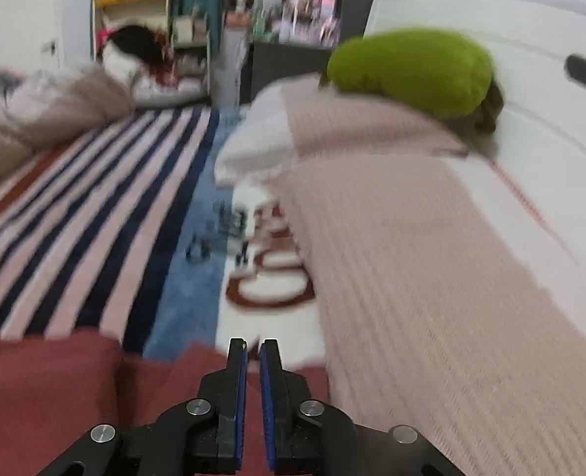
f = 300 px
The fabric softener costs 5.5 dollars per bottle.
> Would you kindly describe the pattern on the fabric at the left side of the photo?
It has dark navy and pale pink stripes, with a blue band along one side.
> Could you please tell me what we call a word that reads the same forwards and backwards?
A palindrome
> Depth reading at the spot near (23, 394)?
Around 6.3 inches.
> Estimate how far pixel (144, 126) lies from the spot near (23, 394) in the physical scene.
Approximately 33.7 inches.
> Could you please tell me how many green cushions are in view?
There is one green cushion in view.
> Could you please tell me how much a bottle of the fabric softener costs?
A bottle of the fabric softener costs 5.5 dollars.
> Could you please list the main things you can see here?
Striped fabric, ribbed pale pink fabric, a cushion, reddish fabric, and a dark gripper
